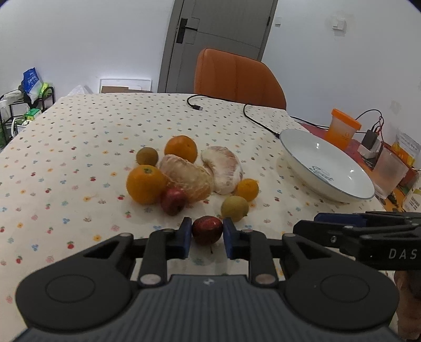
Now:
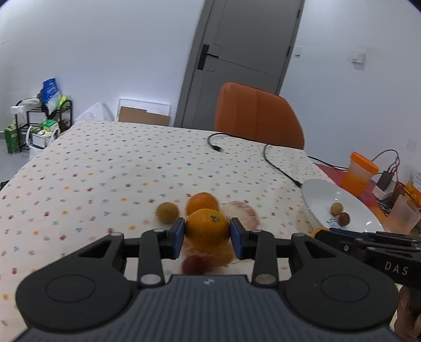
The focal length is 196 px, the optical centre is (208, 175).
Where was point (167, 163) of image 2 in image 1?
[147, 121]
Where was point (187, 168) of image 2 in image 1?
[166, 124]
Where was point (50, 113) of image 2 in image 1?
[32, 102]
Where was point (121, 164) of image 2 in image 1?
[103, 125]
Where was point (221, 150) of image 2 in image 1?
[200, 108]
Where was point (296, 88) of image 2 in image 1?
[277, 56]
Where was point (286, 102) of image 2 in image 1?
[265, 66]
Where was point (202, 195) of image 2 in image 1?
[179, 137]
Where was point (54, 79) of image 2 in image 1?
[34, 69]
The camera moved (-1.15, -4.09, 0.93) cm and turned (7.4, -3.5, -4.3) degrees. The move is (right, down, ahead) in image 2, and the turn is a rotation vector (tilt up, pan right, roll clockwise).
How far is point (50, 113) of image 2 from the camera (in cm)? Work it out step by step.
Same point in image 1: (32, 102)
Lens distortion: too large to triangulate
Estimated depth ≈ 119.2 cm
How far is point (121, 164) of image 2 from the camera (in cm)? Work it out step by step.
Same point in image 1: (103, 125)
Lens distortion: too large to triangulate
Estimated depth ≈ 30.4 cm
